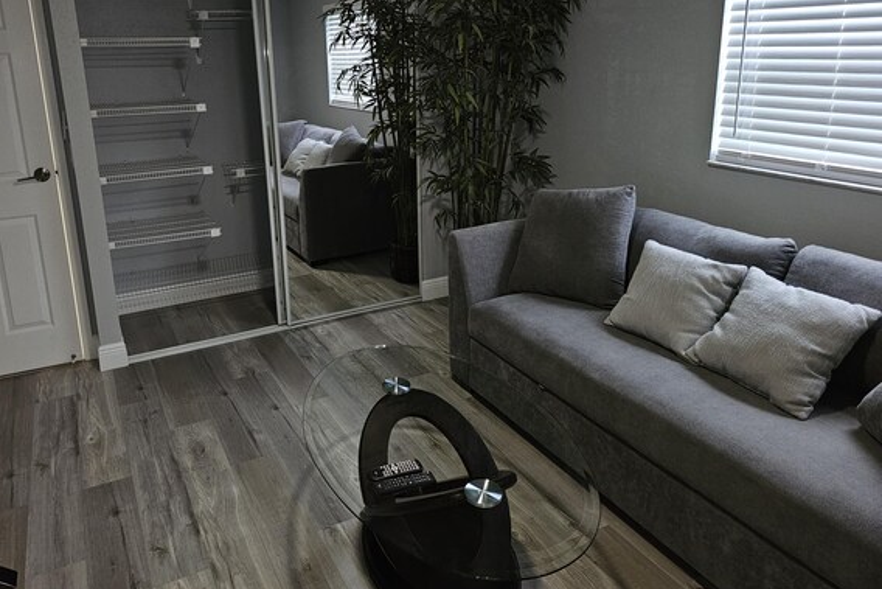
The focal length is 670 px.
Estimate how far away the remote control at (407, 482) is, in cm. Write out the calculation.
Opposite edges: (374, 490), (435, 480)
Actual span across the view ≈ 17.4 cm
Span in the image = sqrt((435 - 374)^2 + (490 - 480)^2) = 62 px
Depth = focal length * actual span / span in the image = 670 * 17.4 / 62 = 188.0 cm
